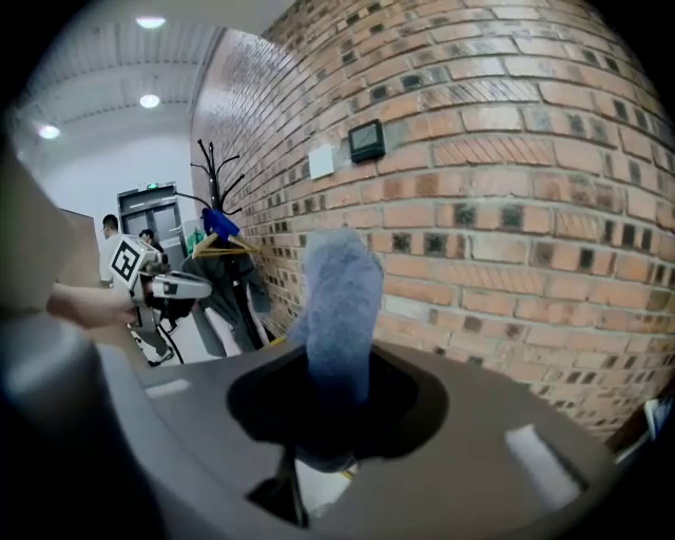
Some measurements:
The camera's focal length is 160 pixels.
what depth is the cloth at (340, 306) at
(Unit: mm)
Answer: It's about 78 millimeters away.
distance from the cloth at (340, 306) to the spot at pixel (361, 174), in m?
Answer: Estimated: 0.378 meters.
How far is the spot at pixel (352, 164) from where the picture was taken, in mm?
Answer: Around 363 millimeters.
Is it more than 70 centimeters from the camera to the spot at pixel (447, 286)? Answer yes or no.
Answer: no
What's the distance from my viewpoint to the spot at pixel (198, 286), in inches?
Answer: That's 8.4 inches.
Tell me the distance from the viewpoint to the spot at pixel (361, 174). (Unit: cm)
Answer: 36.0 centimeters, roughly.
